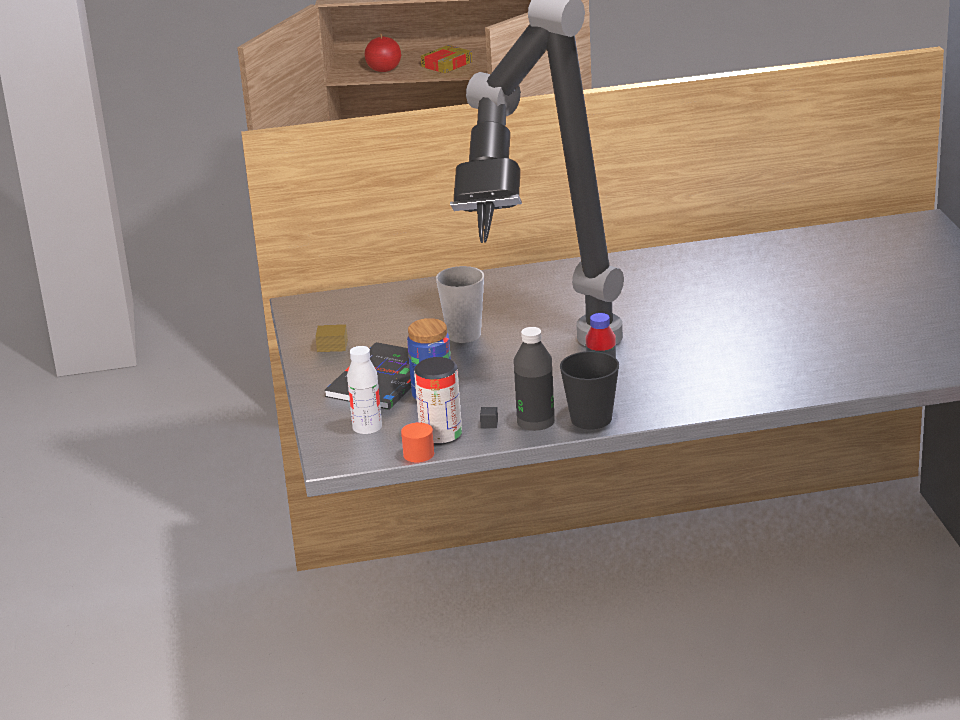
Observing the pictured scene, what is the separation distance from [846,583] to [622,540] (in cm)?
45.3

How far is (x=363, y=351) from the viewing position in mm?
2930

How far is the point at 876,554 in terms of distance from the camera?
146.28 inches

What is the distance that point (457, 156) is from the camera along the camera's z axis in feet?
11.259

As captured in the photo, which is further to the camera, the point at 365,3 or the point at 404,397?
the point at 365,3

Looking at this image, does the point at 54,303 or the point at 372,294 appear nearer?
the point at 372,294

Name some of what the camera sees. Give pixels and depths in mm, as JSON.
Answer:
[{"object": "block", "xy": [489, 417], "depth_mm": 2959}, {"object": "can", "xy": [439, 398], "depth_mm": 2893}]

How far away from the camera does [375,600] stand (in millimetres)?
3679

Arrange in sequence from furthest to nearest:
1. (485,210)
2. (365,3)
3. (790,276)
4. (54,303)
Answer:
(54,303) > (365,3) > (790,276) > (485,210)

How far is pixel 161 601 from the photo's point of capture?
12.198 ft

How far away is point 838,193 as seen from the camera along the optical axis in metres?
3.609

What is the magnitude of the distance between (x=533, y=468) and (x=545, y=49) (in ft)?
3.628

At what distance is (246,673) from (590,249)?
1.052 meters

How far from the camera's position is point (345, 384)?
3095mm

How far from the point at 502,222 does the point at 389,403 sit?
23.67 inches

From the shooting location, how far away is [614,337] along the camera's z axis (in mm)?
3035

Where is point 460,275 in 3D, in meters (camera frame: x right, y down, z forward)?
(-0.033, -0.143, 3.235)

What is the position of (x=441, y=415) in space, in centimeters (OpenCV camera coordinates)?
(-5.9, 8.5, 290.7)
